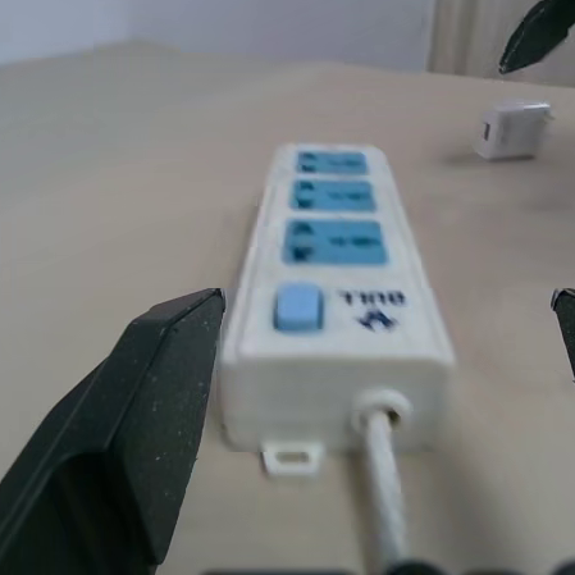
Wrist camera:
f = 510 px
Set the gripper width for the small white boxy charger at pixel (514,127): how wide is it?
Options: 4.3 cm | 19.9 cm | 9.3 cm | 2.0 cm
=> 4.3 cm
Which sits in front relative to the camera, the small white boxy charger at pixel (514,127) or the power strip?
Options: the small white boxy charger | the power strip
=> the power strip
